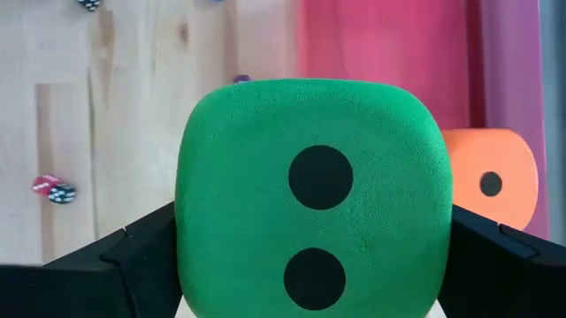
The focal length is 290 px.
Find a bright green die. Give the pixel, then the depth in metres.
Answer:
(315, 194), 0.075 metres

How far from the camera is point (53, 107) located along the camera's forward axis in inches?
9.72

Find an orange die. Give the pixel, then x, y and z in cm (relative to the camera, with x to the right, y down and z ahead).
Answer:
(495, 180), at (14.9, 1.6, 20.0)

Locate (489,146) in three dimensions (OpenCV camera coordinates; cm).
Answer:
(14.6, -0.8, 20.1)

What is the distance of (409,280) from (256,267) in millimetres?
41

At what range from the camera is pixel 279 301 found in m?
0.077

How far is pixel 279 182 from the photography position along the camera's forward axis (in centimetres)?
7.4

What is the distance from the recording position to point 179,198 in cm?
7.7

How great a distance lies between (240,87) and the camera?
7.6 cm

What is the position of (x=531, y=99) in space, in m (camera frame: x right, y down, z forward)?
(0.200, -0.047, 0.229)

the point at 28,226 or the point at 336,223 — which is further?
the point at 28,226

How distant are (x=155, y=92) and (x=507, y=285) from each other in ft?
0.874

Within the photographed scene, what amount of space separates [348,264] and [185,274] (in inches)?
1.74

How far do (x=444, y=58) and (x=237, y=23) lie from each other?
203 mm

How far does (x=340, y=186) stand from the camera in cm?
7.4

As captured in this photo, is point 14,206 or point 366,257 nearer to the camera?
point 366,257

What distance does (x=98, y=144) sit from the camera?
251 millimetres

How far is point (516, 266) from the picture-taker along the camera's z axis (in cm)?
6.1

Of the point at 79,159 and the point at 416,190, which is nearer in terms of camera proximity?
the point at 416,190
